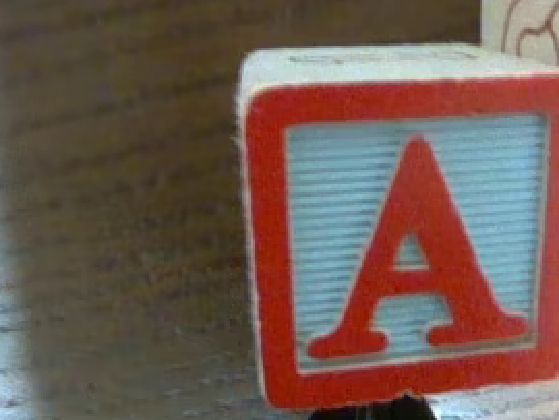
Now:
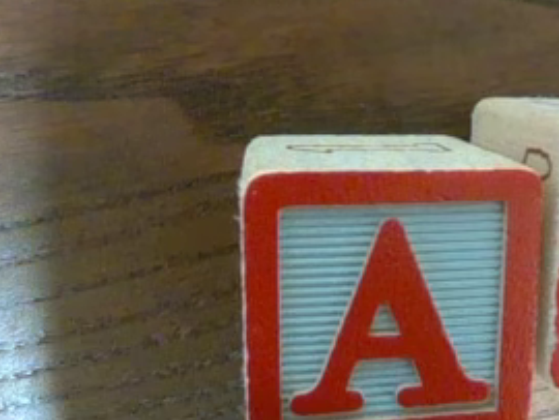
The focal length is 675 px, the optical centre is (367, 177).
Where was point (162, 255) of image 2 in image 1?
[134, 87]
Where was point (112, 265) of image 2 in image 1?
[76, 98]
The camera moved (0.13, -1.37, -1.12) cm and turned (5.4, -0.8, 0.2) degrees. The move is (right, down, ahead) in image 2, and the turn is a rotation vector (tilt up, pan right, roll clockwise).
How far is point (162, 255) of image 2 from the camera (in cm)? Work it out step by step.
In image 1: (134, 87)
Lens distortion: small
With the camera's turn undone = (134, 87) rotated by (-5.4, 0.8, -0.2) degrees = (146, 152)
Parallax in y = 152 - 255 = -103 px
Pixels from centre = 152 - 177 = -25 px
Depth = (focal length × move down - pixels from centre × move ahead) / parallax = (675 × (-1.37) - (-25) × (-1.12)) / (-103) = (-924.75 - 28) / (-103) = -952.75 / (-103) = 9.2 cm
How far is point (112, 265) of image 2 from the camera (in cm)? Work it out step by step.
In image 1: (76, 98)
Lens distortion: small
With the camera's turn undone = (76, 98) rotated by (-5.4, 0.8, -0.2) degrees = (89, 163)
Parallax in y = 163 - 265 = -102 px
Pixels from centre = 163 - 177 = -14 px
Depth = (focal length × move down - pixels from centre × move ahead) / parallax = (675 × (-1.37) - (-14) × (-1.12)) / (-102) = (-924.75 - 15.68) / (-102) = -940.43 / (-102) = 9.2 cm
